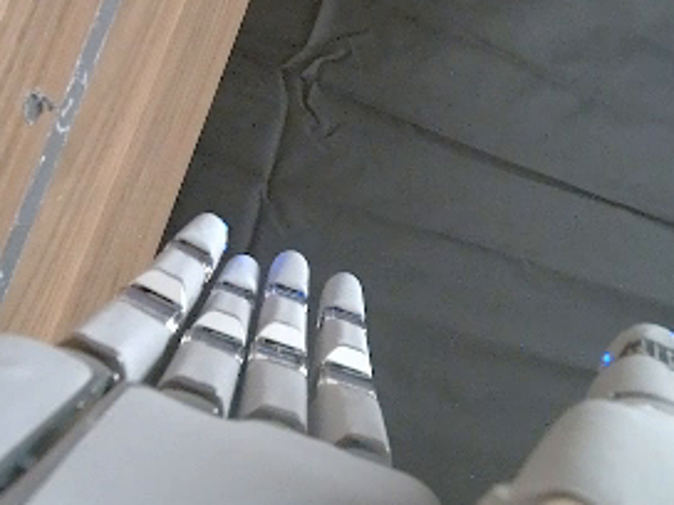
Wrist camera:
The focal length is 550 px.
Which sits further from the lens, point (35, 55) or point (258, 139)?

point (258, 139)

So is point (323, 53) further from the camera than 1 m, would you say?

no

Which object, point (434, 357) or point (6, 43), has more distance to the camera?

point (434, 357)

Estimate the distance that separates point (323, 53) and point (434, 357).

about 0.309 m

From this vantage point, how far off is point (519, 159)?

about 0.592 m

At what distance from the camera does point (615, 261) appear?

about 0.592 m

